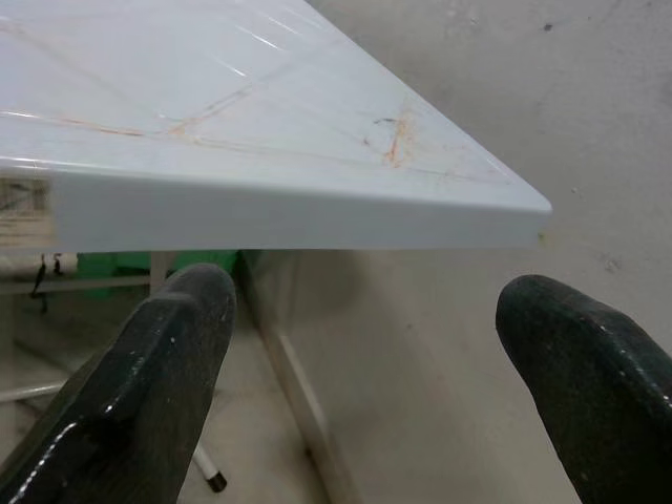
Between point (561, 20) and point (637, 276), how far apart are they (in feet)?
0.899

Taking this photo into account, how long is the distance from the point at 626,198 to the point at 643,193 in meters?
0.014

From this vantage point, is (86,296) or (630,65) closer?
(630,65)

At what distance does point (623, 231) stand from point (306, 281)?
59.3cm

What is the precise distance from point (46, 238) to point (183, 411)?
126mm

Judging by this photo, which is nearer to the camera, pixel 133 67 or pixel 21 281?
pixel 133 67

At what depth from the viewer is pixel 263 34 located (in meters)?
0.432

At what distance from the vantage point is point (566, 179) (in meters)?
0.448

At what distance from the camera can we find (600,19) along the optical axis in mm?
417

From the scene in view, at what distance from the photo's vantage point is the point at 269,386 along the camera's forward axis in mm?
946

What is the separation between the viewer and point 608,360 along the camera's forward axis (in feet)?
0.218

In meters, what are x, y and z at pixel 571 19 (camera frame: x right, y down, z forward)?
(0.239, -0.238, 0.439)

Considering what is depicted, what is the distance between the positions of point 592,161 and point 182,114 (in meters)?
0.392

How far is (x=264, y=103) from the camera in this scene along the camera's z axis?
28.6 cm

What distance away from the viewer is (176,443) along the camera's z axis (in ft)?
0.232

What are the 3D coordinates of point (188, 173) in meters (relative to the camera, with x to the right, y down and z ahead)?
(-0.065, -0.033, 0.186)

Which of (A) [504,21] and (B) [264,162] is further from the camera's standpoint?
(A) [504,21]

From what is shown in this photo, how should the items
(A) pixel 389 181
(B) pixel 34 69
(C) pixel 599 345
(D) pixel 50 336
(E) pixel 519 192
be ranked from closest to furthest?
(C) pixel 599 345
(B) pixel 34 69
(A) pixel 389 181
(E) pixel 519 192
(D) pixel 50 336

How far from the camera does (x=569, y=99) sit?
0.443 meters

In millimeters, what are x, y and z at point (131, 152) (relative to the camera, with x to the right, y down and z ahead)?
(-88, -41, 181)

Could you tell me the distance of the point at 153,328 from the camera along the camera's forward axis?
6.7cm

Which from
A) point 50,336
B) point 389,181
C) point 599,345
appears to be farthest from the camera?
point 50,336

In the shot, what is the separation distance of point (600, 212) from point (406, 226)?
0.878 ft
